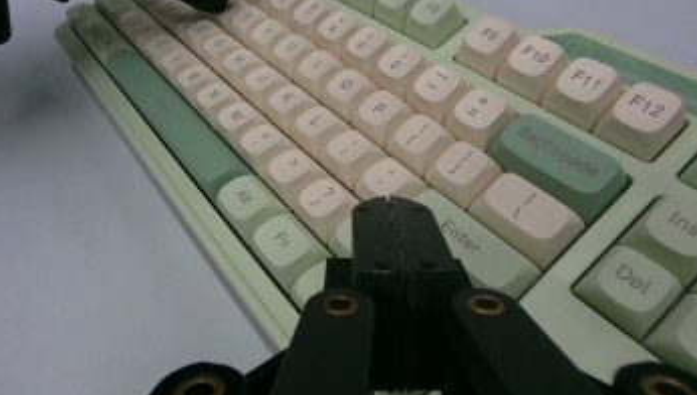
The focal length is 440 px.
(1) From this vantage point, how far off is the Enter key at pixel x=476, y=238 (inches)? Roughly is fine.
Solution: 5in
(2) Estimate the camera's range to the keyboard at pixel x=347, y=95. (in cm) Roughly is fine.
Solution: 16cm
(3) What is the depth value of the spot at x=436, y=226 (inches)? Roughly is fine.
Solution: 4in
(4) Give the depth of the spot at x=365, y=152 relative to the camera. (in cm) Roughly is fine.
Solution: 15cm
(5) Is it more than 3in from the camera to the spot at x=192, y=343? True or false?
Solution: true
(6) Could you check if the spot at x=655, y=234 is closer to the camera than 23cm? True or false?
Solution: true
